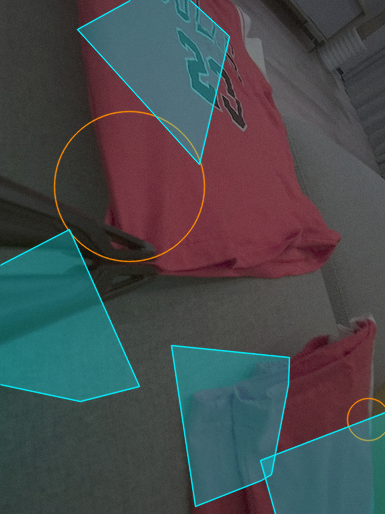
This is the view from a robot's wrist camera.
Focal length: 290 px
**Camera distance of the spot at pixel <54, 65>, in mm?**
157

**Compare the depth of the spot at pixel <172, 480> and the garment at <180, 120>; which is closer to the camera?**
spot at pixel <172, 480>

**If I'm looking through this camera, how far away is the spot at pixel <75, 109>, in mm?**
157

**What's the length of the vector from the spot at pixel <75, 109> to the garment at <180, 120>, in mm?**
64

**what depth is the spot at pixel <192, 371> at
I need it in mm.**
162

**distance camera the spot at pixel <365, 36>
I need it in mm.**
2681

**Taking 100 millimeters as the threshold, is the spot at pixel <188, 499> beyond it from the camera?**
Yes

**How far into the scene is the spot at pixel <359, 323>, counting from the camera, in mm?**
207

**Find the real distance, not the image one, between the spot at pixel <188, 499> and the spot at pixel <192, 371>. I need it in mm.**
61

